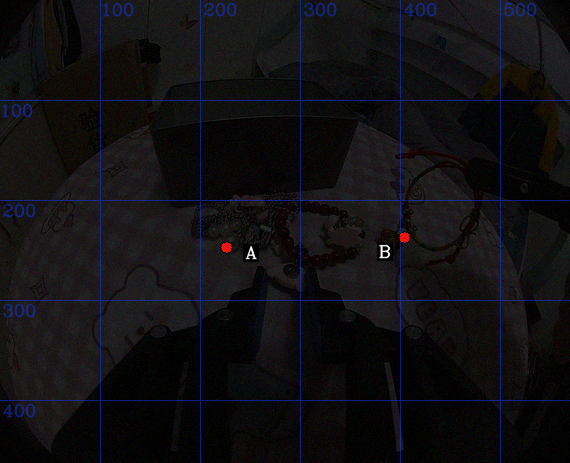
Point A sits 13.6 centimetres from the camera.
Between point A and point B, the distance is 14.2 centimetres.
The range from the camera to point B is 16.8 centimetres.
